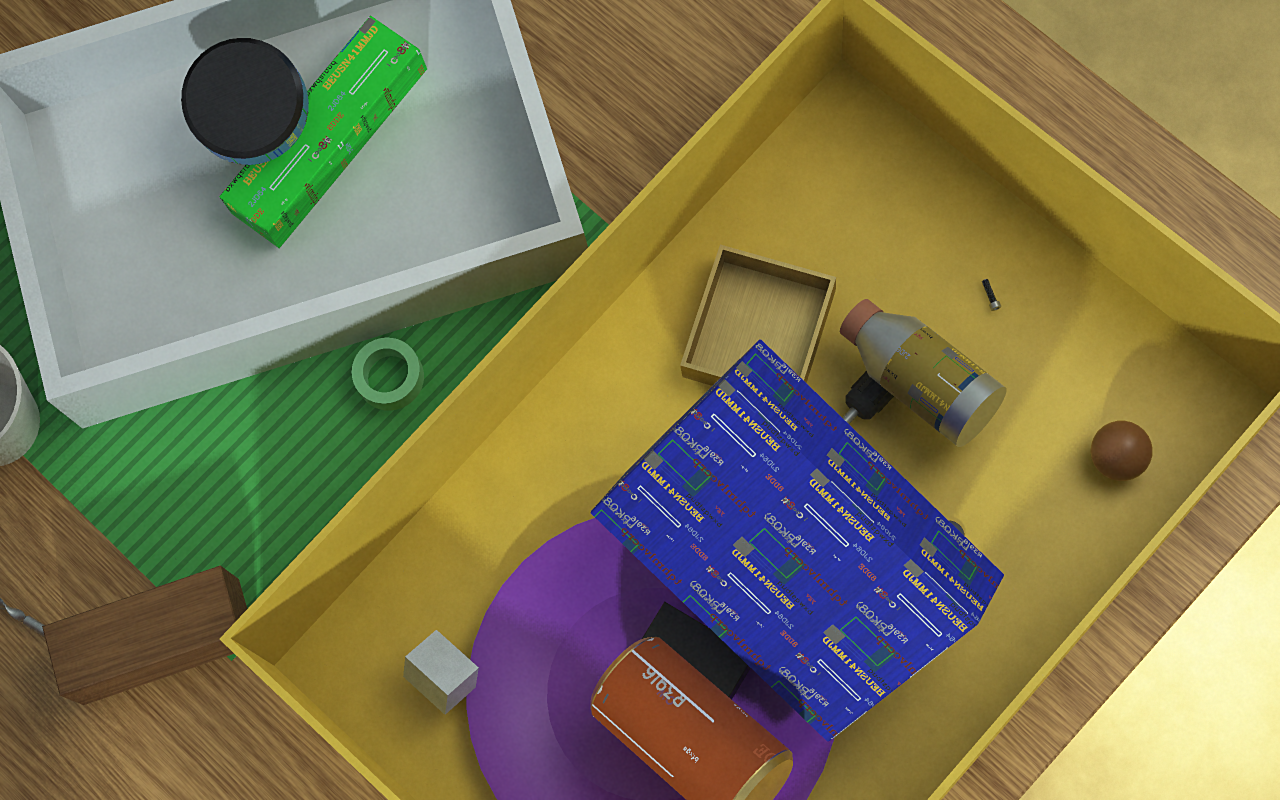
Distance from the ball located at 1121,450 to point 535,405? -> Around 1.3 feet.
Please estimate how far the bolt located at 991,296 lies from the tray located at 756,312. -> approx 0.5 feet
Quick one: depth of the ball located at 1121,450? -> Roughly 4.7 feet from the viewpoint.
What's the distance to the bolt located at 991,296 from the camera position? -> Around 4.9 feet.
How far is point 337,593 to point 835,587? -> About 1.2 feet.
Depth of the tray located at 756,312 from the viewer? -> Looks like 5.0 feet.
